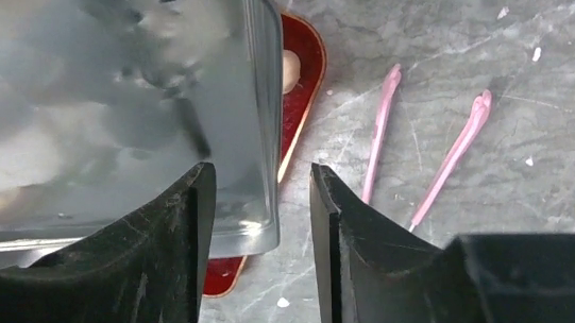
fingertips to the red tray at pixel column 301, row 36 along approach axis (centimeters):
16
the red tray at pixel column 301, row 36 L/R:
right
